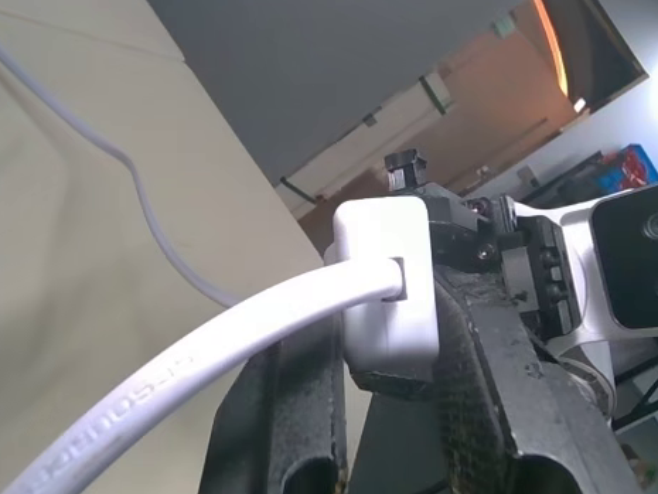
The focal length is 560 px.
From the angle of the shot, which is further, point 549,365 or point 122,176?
point 122,176

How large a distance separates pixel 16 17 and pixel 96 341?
0.24 metres

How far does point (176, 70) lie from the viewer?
579 mm

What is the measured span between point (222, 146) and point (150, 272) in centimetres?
26.5

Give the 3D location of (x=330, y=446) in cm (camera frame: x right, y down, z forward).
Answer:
(0.0, 2.2, 6.2)

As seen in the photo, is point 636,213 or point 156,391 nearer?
point 156,391

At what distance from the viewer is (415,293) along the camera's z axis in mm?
82

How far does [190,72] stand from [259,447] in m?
0.61

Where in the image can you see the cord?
[164,381]

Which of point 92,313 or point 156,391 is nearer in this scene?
point 156,391

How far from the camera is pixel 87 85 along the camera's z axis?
0.40m

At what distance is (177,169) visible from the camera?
1.462 ft

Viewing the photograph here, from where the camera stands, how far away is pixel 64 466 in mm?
58

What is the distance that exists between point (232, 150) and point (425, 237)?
1.743 ft

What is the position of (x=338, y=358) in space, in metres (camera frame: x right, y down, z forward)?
(0.001, 0.015, 0.076)

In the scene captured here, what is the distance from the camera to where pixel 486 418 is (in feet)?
0.21

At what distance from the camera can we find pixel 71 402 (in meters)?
0.24

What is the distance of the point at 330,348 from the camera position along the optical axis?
0.08 meters
